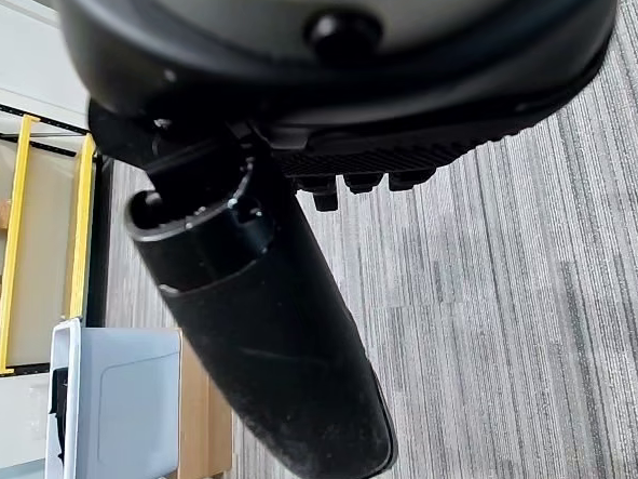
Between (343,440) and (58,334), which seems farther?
(58,334)

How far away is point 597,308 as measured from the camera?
0.48 m

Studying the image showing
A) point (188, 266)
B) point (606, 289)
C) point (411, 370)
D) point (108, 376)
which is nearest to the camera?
point (188, 266)

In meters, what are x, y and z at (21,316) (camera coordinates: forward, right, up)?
(1.850, -1.713, -0.442)

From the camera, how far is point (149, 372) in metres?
0.94

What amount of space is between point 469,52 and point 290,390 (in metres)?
0.06

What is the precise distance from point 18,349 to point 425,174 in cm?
250.6

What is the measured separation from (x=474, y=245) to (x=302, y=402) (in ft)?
2.02

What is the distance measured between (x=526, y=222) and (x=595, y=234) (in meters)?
0.10

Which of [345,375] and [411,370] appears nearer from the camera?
[345,375]

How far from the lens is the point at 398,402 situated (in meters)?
0.66

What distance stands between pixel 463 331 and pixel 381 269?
213mm

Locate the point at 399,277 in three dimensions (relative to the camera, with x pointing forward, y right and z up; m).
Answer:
(0.699, 0.176, -0.083)

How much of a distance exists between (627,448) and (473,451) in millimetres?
222

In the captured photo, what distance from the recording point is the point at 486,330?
571 millimetres

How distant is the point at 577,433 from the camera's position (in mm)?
469

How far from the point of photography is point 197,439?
3.244ft

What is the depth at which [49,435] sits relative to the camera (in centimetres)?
96.9

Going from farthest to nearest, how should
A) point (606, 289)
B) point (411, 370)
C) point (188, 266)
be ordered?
point (411, 370)
point (606, 289)
point (188, 266)

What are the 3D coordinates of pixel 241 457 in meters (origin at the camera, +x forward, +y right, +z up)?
(1.051, -0.259, -0.726)

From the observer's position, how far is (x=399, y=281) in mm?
697

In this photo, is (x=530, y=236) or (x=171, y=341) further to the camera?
(x=171, y=341)

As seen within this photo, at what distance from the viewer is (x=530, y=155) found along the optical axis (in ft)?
1.86
